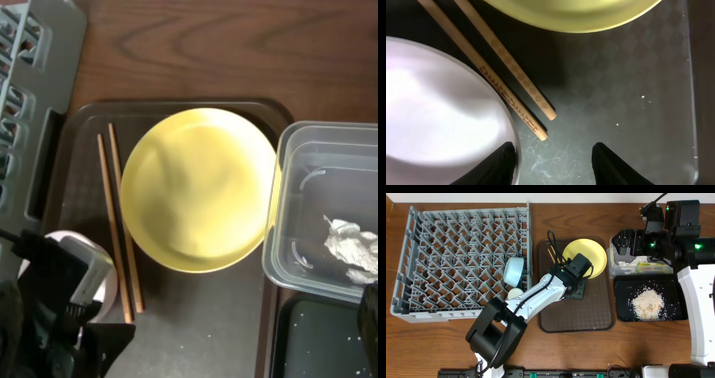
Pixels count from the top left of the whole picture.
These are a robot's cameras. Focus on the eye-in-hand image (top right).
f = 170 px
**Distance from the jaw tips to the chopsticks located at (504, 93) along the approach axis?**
Roughly 4 cm.

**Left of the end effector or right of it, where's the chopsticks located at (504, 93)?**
Left.

